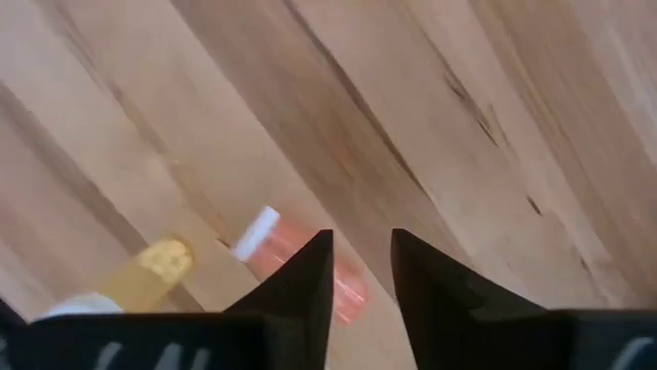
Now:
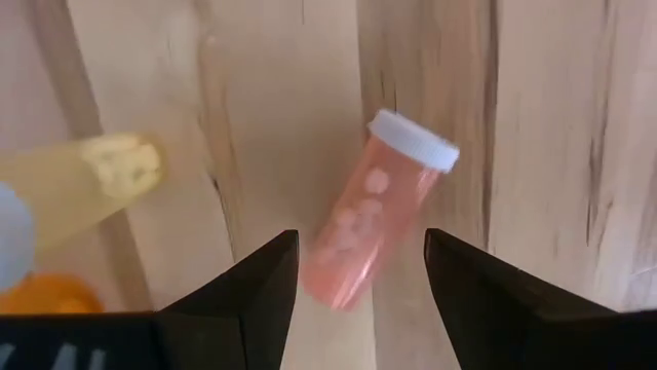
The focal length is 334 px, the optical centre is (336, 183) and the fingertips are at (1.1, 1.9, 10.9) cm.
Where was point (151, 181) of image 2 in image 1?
[186, 261]
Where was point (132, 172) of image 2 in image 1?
[171, 261]
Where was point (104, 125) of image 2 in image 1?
[147, 242]
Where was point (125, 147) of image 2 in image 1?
[161, 249]
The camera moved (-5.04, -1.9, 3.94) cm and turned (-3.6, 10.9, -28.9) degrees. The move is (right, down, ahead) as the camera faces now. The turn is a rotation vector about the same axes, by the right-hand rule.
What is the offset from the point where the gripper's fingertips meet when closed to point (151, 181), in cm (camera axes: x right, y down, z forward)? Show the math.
Match in image 1: (186, 261)
Lens distortion: small
With the camera's turn undone = (186, 261) rotated by (3.6, -10.9, 28.9) degrees = (88, 140)
Shift in x = 88 - 151 = -63 px
Pixels from centre = 88 - 336 = -248 px
Depth = (focal length × move right - pixels from centre × move ahead) / shift = (334 × (-5.04) - (-248) × 3.94) / (-63) = (-1683.36 - (-977.12)) / (-63) = -706.24 / (-63) = 11.2 cm
Right of the camera = (x - centre x) × depth / focal length = (151 - 336) × 11.2 / 334 = -6.2 cm
Down from the camera = (y - centre y) × depth / focal length = (181 - 183) × 11.2 / 334 = -0.1 cm
From the fingertips = (right, down, depth) - fingertips = (-6.2, -0.1, 11.2) - (1.1, 1.9, 10.9) = (-7.3, -2.0, 0.3) cm
Between the fingers? no
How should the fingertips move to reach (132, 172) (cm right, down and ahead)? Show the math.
Match in image 1: (171, 261)
Lens distortion: small
With the camera's turn undone = (171, 261) rotated by (3.6, -10.9, 28.9) degrees = (71, 131)
Shift in x = 71 - 132 = -61 px
Pixels from centre = 71 - 336 = -265 px
Depth = (focal length × move right - pixels from centre × move ahead) / shift = (334 × (-5.04) - (-265) × 3.94) / (-61) = (-1683.36 - (-1044.1)) / (-61) = -639.26 / (-61) = 10.5 cm
Right of the camera = (x - centre x) × depth / focal length = (132 - 336) × 10.5 / 334 = -6.4 cm
Down from the camera = (y - centre y) × depth / focal length = (172 - 183) × 10.5 / 334 = -0.3 cm
From the fingertips = (right, down, depth) - fingertips = (-6.4, -0.3, 10.5) - (1.1, 1.9, 10.9) = (-7.5, -2.2, -0.4) cm
Between the fingers? no
